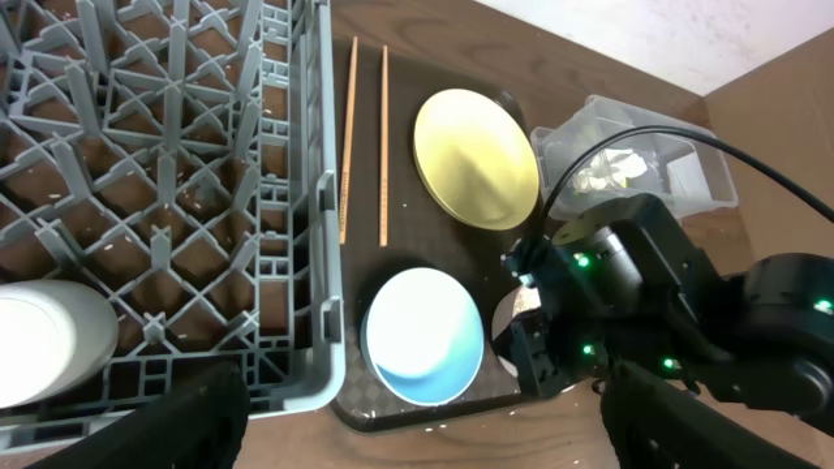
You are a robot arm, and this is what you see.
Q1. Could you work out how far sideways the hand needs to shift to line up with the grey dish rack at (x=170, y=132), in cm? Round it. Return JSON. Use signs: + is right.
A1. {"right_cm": -19}

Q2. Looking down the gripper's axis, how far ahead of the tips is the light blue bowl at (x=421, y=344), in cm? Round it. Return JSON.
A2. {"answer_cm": 25}

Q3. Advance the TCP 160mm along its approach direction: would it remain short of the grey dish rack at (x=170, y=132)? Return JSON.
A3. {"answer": true}

